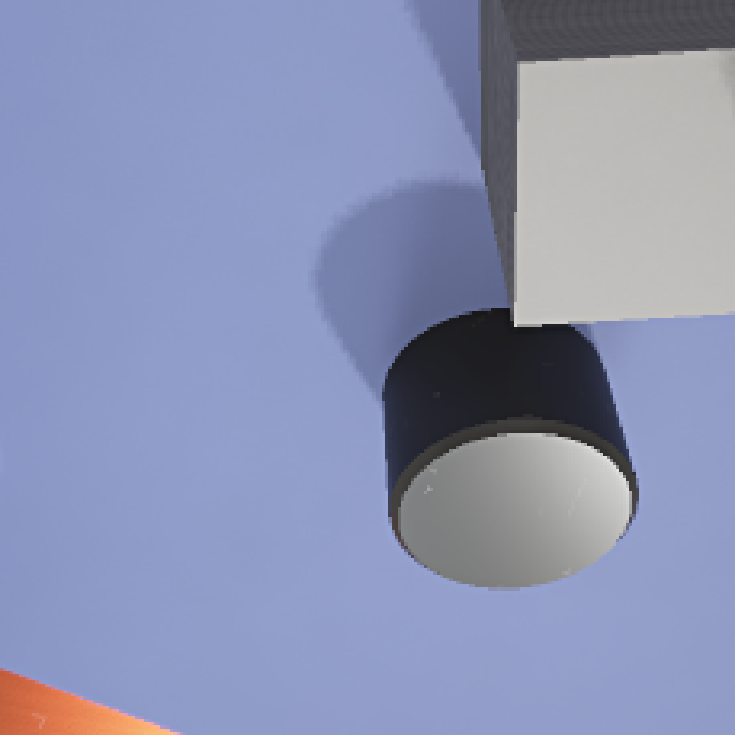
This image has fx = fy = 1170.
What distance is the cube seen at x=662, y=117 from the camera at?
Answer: around 12.7 centimeters
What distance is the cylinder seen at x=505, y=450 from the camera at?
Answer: around 17.7 centimeters
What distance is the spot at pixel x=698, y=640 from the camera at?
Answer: around 25.8 centimeters
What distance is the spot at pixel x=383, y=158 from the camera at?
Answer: around 17.4 centimeters
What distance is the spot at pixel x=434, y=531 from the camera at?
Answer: around 18.9 centimeters
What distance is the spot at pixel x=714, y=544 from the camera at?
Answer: around 23.7 centimeters
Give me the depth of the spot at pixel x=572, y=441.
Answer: around 17.6 centimeters
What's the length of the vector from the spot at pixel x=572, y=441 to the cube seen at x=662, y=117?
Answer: around 6.2 centimeters
